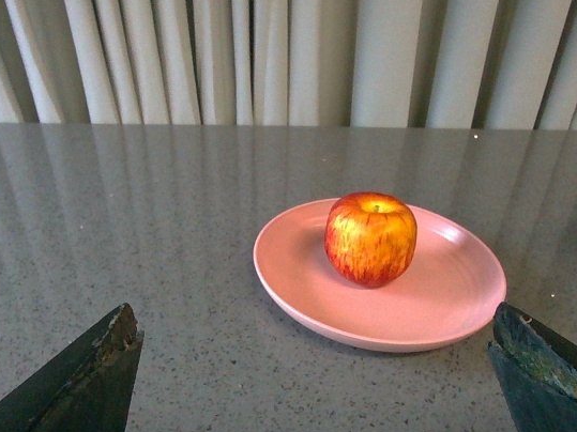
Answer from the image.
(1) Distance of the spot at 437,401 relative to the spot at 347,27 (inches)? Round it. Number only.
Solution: 22
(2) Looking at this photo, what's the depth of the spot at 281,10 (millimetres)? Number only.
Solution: 616
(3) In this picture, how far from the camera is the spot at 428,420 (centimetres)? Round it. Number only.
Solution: 25
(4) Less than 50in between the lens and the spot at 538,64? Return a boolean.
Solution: true
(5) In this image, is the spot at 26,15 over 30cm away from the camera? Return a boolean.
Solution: true
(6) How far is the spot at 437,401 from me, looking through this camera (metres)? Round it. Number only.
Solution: 0.26
